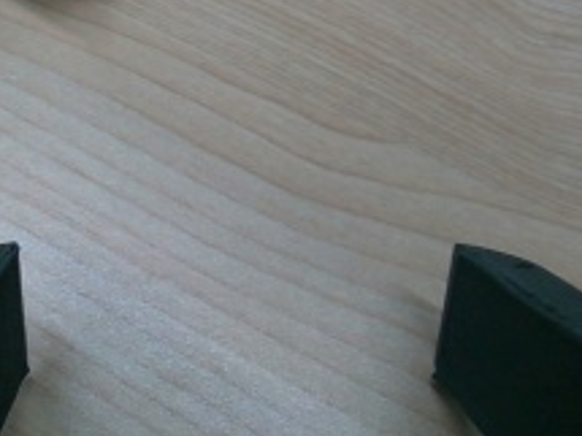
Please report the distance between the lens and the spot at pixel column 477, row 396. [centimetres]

8.8 centimetres

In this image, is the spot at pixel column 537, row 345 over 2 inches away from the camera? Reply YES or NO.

YES

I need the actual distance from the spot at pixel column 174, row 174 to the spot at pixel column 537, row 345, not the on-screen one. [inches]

3.0 inches

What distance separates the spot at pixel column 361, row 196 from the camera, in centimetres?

12.9 centimetres

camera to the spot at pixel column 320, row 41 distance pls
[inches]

5.7 inches

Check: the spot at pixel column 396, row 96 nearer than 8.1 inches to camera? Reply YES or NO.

YES

